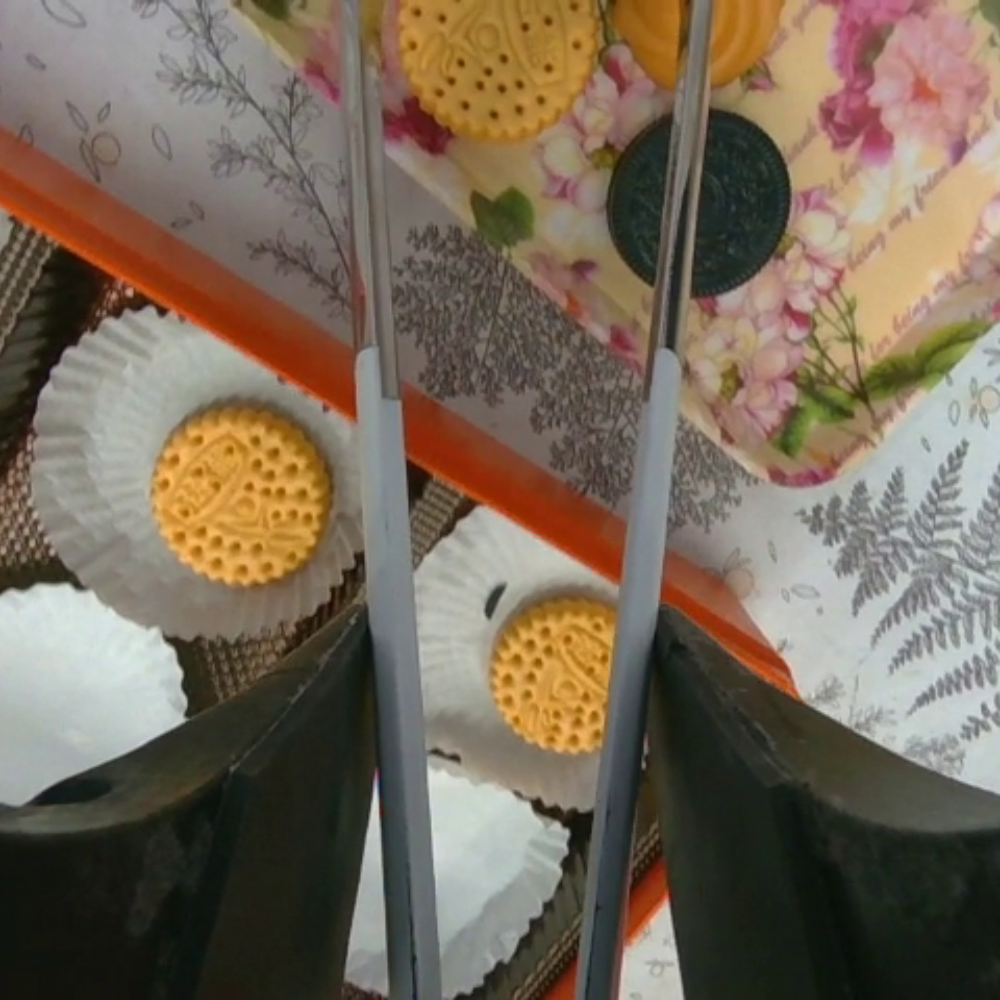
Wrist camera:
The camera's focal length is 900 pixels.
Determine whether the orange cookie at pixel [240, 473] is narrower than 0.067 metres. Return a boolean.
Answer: true
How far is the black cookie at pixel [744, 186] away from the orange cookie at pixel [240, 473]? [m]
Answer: The distance is about 0.149 metres.
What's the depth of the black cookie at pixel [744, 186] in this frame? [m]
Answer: Roughly 0.225 metres.
